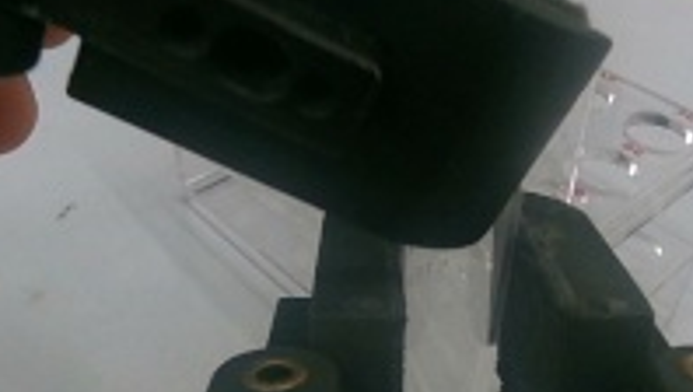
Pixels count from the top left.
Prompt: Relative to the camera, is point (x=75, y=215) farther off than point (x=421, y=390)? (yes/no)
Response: yes

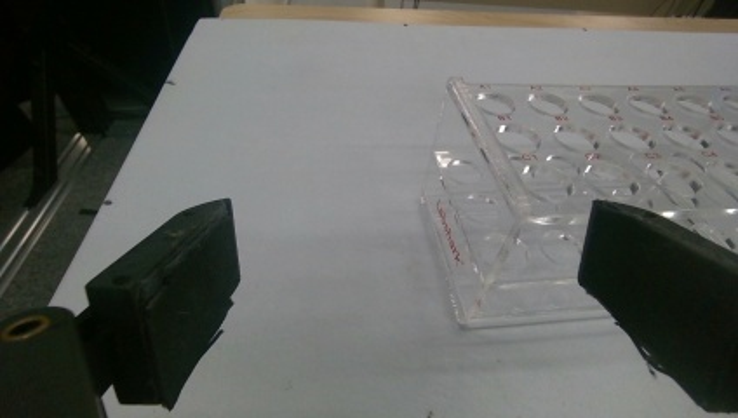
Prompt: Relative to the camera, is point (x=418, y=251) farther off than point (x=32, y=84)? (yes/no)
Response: no

